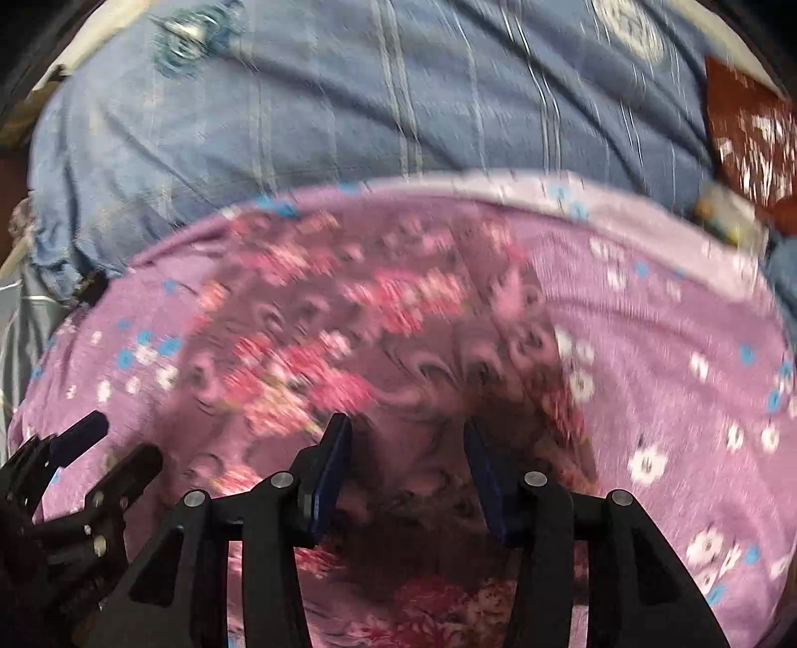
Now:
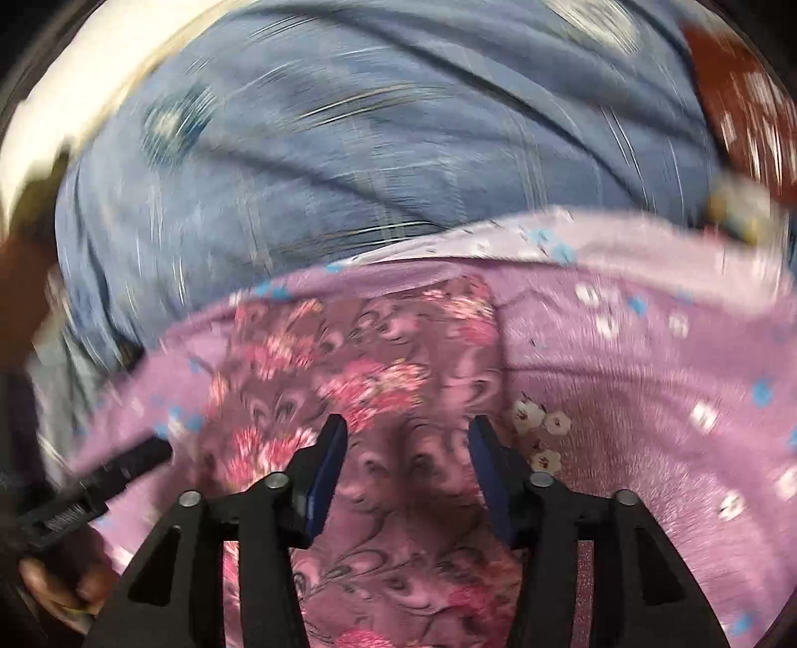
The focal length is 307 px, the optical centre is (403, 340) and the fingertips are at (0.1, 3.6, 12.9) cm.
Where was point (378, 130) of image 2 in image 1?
[415, 68]
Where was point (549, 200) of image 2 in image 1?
[562, 166]
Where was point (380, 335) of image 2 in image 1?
[412, 248]
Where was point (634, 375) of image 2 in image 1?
[648, 318]
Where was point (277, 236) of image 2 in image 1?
[291, 152]
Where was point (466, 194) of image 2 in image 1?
[491, 143]
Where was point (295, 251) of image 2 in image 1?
[304, 174]
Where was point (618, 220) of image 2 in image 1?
[624, 195]
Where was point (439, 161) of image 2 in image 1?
[469, 108]
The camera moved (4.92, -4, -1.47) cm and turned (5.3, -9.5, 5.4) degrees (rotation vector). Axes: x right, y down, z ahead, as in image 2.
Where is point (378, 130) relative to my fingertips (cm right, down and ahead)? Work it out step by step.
Same point in image 1: (415, 68)
Lens distortion: noticeable, but triangulation still works here
With the camera's turn undone = (415, 68) rotated by (-5.3, 9.5, -5.4) degrees = (441, 110)
Parallax in x = 441 - 378 = 63 px
Pixels from centre = 441 - 403 = 38 px
Depth = (focal length * move right - pixels from centre * move ahead) / parallax = (307 * 4.92 - 38 * (-1.47)) / 63 = (1510.44 - (-55.86)) / 63 = 1566.3 / 63 = 24.9 cm
Right of the camera: about -2.4 cm
Down from the camera: about -20.5 cm
Offset = (right, down, depth) - fingertips = (-2.4, -20.5, 24.9) - (0.1, 3.6, 12.9) = (-2.5, -24.1, 12.0) cm
Between the fingers? no
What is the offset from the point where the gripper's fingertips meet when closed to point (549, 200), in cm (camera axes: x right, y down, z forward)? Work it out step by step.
Same point in image 1: (562, 166)
Lens distortion: too large to triangulate
Depth: about 25.2 cm
Right of the camera: about 14.2 cm
Down from the camera: about -13.6 cm
Offset = (right, down, depth) - fingertips = (14.2, -13.6, 25.2) - (0.1, 3.6, 12.9) = (14.1, -17.2, 12.3) cm
Between the fingers? no
